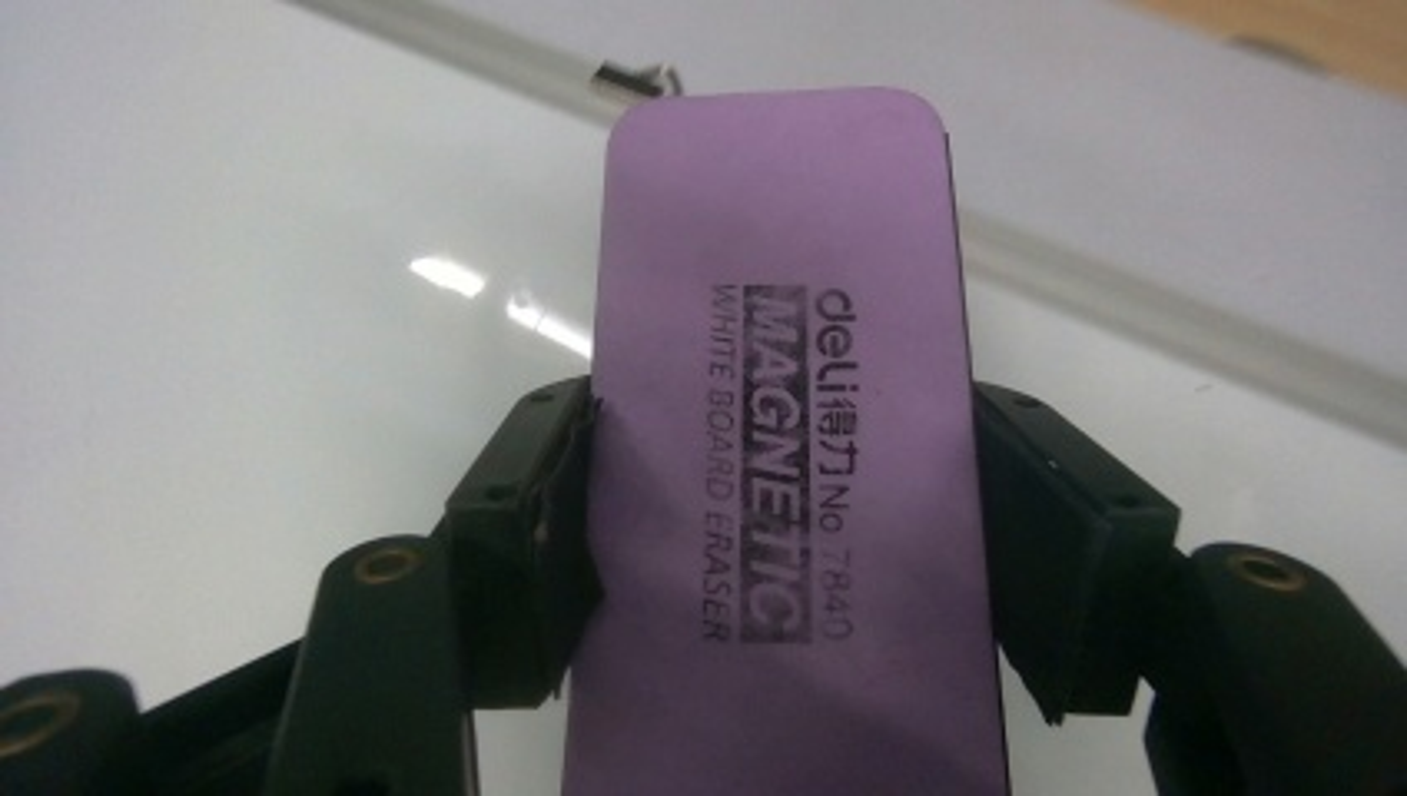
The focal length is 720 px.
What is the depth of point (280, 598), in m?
0.140
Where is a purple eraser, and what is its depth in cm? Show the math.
Position in the image: (784, 671)
Endpoints: (595, 442), (970, 442)
Span in the image = 970 - 595 = 375 px
True span ≈ 4.3 cm
Distance from the camera = focal length * true span / span in the image = 720 * 4.3 / 375 = 8.3 cm
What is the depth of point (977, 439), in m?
0.083
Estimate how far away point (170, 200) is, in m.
0.175
